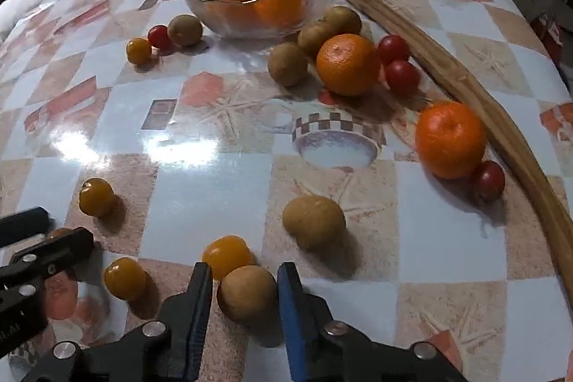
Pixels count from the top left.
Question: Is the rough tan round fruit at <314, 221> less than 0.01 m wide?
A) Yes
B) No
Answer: B)

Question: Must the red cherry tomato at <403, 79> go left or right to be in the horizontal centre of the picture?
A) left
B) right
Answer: A)

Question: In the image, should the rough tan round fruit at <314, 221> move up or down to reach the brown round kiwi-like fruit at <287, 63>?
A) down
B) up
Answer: B)

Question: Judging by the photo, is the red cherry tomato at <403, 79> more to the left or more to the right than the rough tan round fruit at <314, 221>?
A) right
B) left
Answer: A)

